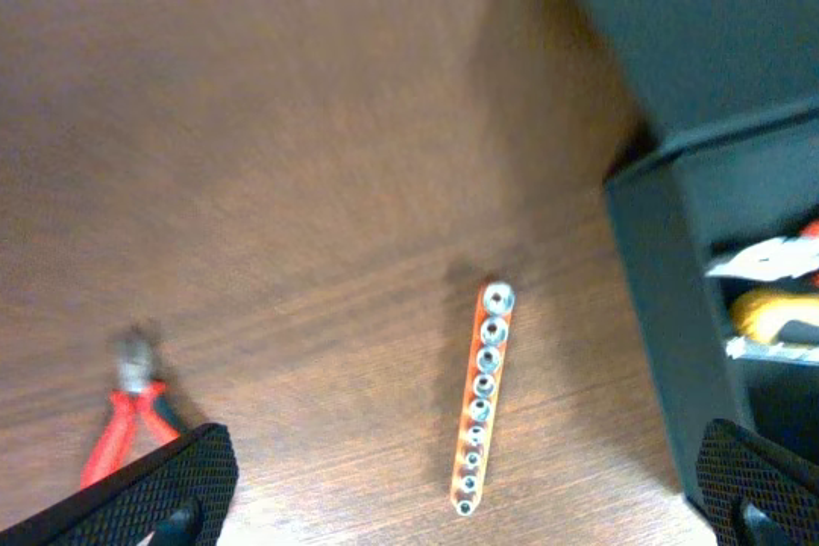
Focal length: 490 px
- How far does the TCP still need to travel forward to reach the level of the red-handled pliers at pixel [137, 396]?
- Looks like 0.126 m.
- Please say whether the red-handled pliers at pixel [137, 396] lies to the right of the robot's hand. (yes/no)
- No
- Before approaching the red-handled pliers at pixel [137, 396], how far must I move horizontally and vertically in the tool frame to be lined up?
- Move 0.170 m left and 0.094 m down.
